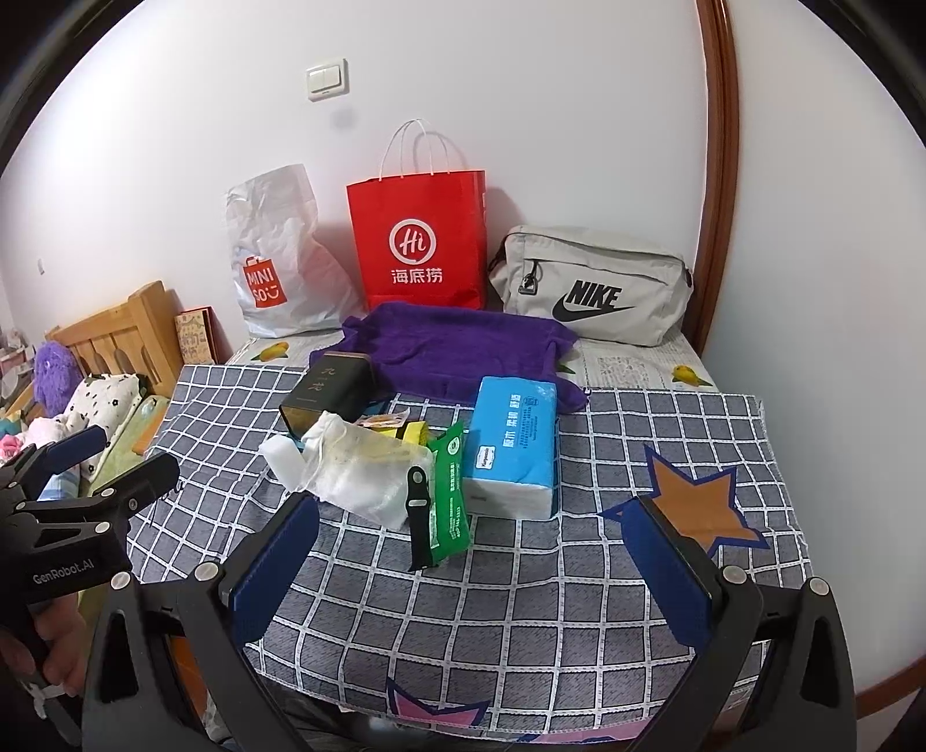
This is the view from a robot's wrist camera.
Ranking the objects by how close they appear to the image's bottom edge, closest first, does the grey Nike pouch rank above the green packet at (448, 526)? No.
If a photographer sorted just the grey Nike pouch and the green packet at (448, 526) into near and far layers, would the green packet at (448, 526) go in the background or the foreground? The foreground.
In image pixel coordinates, with x growing rightward, does the green packet at (448, 526) have a smaller x value than the grey Nike pouch? Yes.
Does the grey Nike pouch sit sideways between the green packet at (448, 526) and the image's right edge? Yes.
